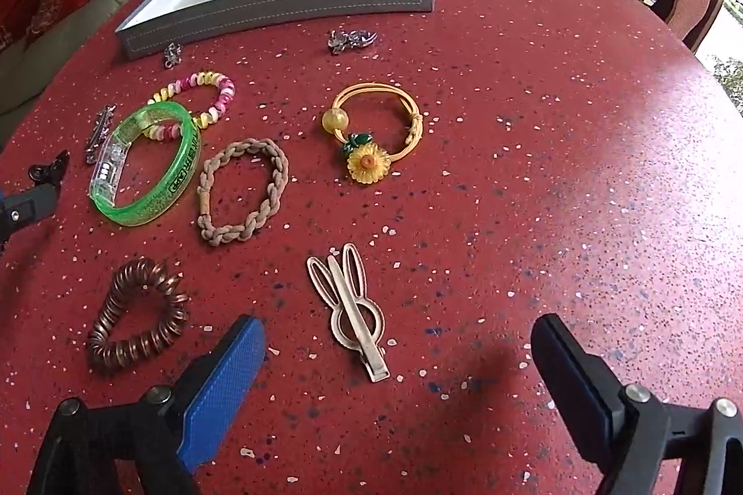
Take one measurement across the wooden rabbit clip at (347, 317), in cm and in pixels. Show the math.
Real size ≈ 1.9 cm
Opposite edges: (330, 324), (378, 306)
Size in the image = sqrt((378 - 330)^2 + (324 - 306)^2) = 51 px
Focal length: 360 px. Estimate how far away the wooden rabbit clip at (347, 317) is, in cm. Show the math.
Distance from the camera = focal length * real size / size in the image = 360 * 1.9 / 51 = 13.4 cm
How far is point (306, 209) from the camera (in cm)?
15.9
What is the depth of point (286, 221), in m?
0.155
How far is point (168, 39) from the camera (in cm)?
24.3
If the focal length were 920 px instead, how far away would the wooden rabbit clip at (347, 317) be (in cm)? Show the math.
Distance from the camera = focal length * real size / size in the image = 920 * 1.9 / 51 = 34.3 cm
